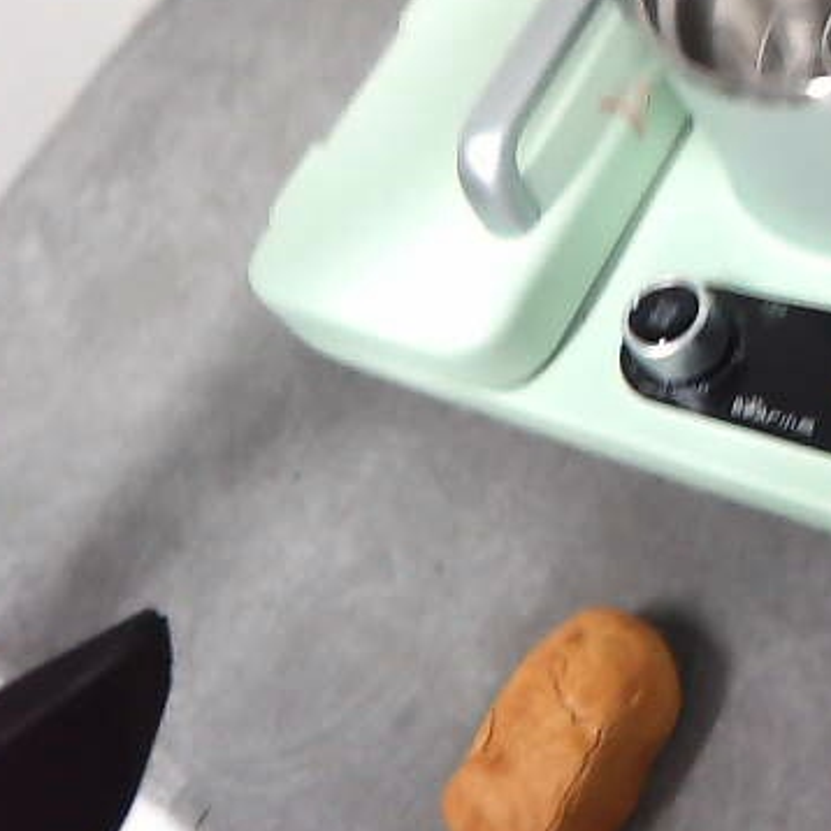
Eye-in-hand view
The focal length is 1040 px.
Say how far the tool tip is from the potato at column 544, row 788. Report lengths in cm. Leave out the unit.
22.3
